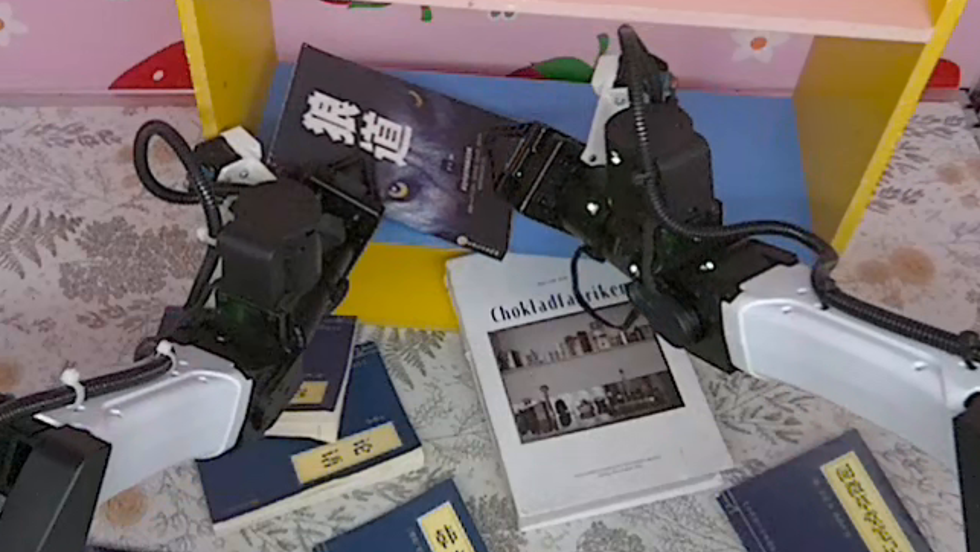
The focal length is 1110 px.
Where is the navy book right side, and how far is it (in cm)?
(828, 534), 90.6 cm
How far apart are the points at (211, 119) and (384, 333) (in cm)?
29.8
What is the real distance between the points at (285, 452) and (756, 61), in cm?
68.5
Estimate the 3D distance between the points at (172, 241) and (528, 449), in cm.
42.1
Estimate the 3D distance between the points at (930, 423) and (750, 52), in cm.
75.2
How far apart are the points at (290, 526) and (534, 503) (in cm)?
20.4
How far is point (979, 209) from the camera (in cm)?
115.3
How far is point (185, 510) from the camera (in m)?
0.934
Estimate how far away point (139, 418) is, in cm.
58.8
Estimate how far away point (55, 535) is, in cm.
49.3
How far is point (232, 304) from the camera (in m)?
0.739
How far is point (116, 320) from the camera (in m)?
1.065
